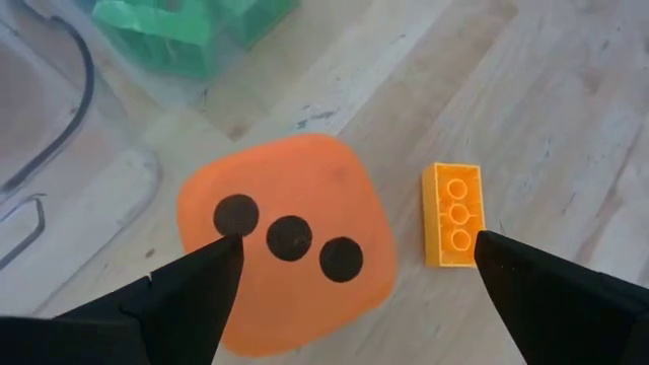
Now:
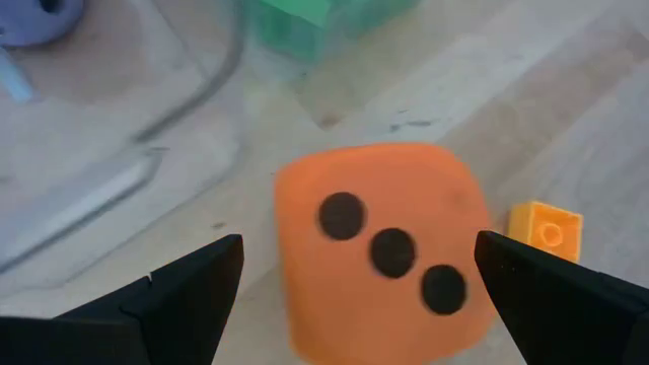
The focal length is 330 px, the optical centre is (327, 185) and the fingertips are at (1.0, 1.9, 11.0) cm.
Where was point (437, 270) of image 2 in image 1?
[332, 245]
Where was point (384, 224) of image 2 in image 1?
[277, 214]
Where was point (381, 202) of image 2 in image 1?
[270, 195]
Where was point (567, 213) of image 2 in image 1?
[466, 167]
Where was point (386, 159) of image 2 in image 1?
[268, 156]
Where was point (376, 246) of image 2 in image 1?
[273, 236]
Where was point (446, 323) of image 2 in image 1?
[350, 288]
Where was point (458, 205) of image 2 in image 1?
[341, 181]
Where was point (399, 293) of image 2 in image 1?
[301, 272]
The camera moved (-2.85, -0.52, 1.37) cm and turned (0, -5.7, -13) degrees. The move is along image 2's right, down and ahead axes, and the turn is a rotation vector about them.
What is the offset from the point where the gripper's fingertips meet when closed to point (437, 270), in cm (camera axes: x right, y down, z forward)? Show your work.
Match in image 1: (332, 245)
Lens distortion: small
With the camera's turn undone = (332, 245) rotated by (0, 5.7, 13) degrees = (351, 249)
Parallax in x = 351 - 437 = -86 px
Pixels from centre = 351 - 327 = 24 px
Depth = (focal length * move right - pixels from centre * move ahead) / parallax = (330 * (-2.85) - 24 * 1.37) / (-86) = (-940.5 - 32.88) / (-86) = -973.38 / (-86) = 11.3 cm
Right of the camera = (x - centre x) * depth / focal length = (437 - 327) * 11.3 / 330 = 3.8 cm
Down from the camera = (y - centre y) * depth / focal length = (270 - 185) * 11.3 / 330 = 2.9 cm
Offset = (right, down, depth) - fingertips = (3.8, 2.9, 11.3) - (1.0, 1.9, 11.0) = (2.8, 1.0, 0.3) cm
If I closed now, would that point be between the fingertips? maybe
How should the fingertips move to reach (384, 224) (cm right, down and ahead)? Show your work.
Match in image 1: (277, 214)
Lens distortion: small
With the camera's turn undone = (277, 214) rotated by (0, 5.7, 13) degrees = (305, 206)
Parallax in x = 305 - 384 = -79 px
Pixels from centre = 305 - 327 = -22 px
Depth = (focal length * move right - pixels from centre * move ahead) / parallax = (330 * (-2.85) - (-22) * 1.37) / (-79) = (-940.5 - (-30.14)) / (-79) = -910.36 / (-79) = 11.5 cm
Right of the camera = (x - centre x) * depth / focal length = (384 - 327) * 11.5 / 330 = 2.0 cm
Down from the camera = (y - centre y) * depth / focal length = (224 - 185) * 11.5 / 330 = 1.4 cm
Offset = (right, down, depth) - fingertips = (2.0, 1.4, 11.5) - (1.0, 1.9, 11.0) = (1.0, -0.5, 0.5) cm
If I closed now, would that point be between the fingertips? maybe
